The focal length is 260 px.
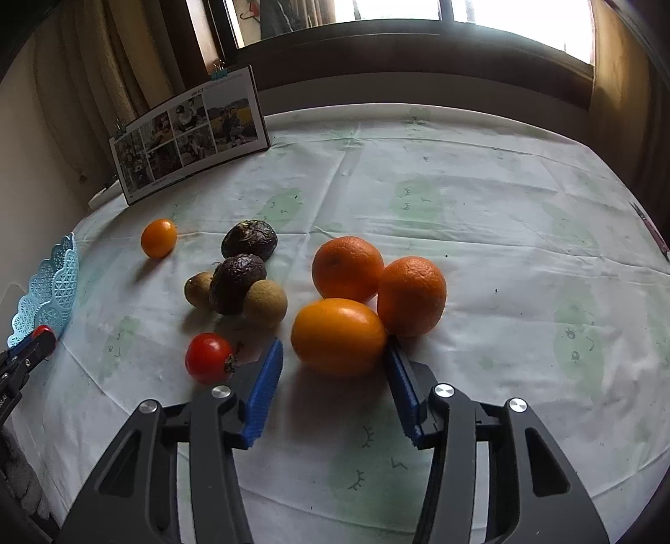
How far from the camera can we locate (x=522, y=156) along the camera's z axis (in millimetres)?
238

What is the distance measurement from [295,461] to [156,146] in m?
0.463

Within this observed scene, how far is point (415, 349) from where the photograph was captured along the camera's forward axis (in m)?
0.124

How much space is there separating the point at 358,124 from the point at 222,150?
21.3cm

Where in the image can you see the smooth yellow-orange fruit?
(338,335)

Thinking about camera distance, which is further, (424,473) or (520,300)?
(520,300)

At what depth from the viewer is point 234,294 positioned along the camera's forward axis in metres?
0.139

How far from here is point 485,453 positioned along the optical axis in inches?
3.21

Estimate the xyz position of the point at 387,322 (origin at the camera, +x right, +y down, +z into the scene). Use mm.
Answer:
(25, 21, 114)

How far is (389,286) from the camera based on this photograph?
0.370 feet

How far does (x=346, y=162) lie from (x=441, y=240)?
5.95 inches

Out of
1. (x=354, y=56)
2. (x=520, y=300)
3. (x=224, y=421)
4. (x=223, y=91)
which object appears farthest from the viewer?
(x=354, y=56)

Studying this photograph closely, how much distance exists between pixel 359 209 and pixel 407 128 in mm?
204

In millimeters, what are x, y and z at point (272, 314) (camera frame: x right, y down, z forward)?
(-33, 21, 136)

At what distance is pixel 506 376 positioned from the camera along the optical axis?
103 millimetres

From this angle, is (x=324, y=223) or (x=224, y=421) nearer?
(x=224, y=421)

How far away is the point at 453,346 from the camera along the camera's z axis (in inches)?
4.73

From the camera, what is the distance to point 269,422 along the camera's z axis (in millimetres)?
113
